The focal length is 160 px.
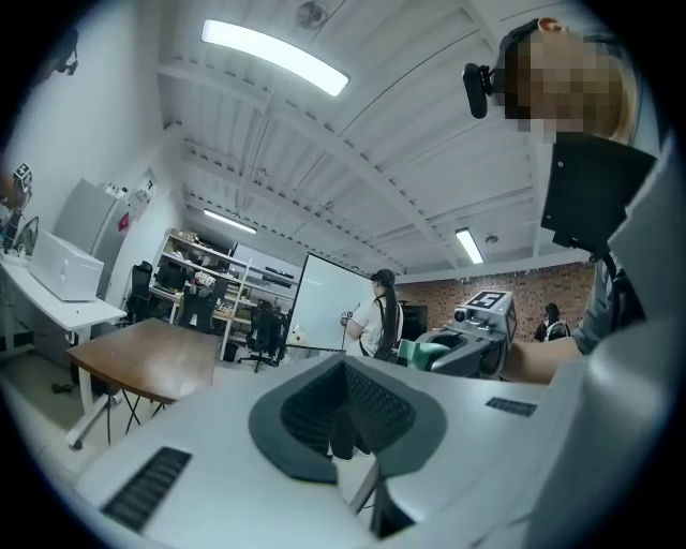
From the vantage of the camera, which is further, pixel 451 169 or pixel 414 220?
pixel 414 220

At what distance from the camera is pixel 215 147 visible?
2478 millimetres

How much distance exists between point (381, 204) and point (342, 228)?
1720mm

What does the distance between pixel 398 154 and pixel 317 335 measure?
3179 mm

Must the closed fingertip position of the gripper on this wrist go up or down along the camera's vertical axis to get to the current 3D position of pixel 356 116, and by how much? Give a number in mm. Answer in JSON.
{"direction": "up", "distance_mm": 2286}

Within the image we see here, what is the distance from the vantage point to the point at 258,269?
560.1 centimetres

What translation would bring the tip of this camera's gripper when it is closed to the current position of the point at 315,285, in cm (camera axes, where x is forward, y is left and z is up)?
(222.5, 44.7, -22.0)

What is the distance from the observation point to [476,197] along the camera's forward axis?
2688 mm

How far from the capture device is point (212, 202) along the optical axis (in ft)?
15.008

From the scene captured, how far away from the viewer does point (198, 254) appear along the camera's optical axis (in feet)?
15.946

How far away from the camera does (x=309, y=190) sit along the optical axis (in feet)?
11.939

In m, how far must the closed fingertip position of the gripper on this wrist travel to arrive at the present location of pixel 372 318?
1.777

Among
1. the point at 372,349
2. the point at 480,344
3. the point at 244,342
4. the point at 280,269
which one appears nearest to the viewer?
the point at 480,344

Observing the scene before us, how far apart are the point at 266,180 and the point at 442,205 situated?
419.1 cm

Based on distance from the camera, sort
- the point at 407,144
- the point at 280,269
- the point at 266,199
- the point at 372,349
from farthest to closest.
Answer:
the point at 280,269, the point at 266,199, the point at 407,144, the point at 372,349

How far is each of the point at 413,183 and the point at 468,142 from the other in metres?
1.290

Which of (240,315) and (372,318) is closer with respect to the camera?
(372,318)

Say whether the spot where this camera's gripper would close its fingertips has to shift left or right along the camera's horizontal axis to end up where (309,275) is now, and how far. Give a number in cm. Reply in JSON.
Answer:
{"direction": "left", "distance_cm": 53.4}

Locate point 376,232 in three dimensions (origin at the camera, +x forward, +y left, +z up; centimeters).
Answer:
(484.3, -95.3, 107.3)

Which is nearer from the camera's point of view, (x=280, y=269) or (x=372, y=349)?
(x=372, y=349)

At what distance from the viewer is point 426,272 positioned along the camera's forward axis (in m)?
6.017

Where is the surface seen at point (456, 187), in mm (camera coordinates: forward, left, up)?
(2632, -2171, 1575)

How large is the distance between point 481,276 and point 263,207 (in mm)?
7388

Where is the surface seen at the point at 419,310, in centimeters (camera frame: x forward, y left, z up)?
(456.5, -224.0, -131.5)

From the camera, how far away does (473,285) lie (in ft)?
14.728

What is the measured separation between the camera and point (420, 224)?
3584 mm

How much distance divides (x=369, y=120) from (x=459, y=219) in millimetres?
3063
